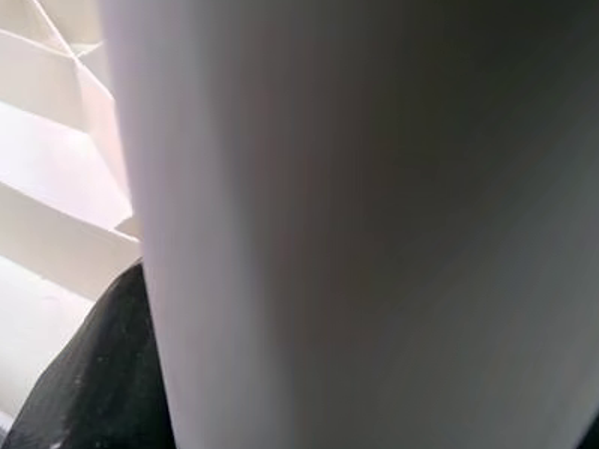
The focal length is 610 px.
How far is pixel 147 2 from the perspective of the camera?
0.050 meters

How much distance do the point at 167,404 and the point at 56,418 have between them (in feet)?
0.035

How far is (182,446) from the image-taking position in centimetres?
6.3

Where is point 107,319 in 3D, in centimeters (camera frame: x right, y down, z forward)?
(-2.1, 1.0, 6.5)

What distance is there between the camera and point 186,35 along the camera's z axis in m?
0.050

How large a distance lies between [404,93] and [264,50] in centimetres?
1.1

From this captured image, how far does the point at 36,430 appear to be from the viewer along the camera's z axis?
57 mm

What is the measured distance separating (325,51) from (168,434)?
4.0cm

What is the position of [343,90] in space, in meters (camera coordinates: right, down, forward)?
(0.003, -0.011, 0.047)

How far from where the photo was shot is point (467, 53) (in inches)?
1.78

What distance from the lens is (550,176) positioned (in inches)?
1.97

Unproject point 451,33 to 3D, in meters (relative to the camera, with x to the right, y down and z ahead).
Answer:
(0.011, -0.014, 0.045)

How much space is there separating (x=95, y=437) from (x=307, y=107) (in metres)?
0.036

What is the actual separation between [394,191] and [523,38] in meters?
0.015

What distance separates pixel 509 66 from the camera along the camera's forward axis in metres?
0.046

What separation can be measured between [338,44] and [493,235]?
21 mm

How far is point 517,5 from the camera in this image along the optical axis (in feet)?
0.143

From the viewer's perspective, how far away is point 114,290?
0.228 feet
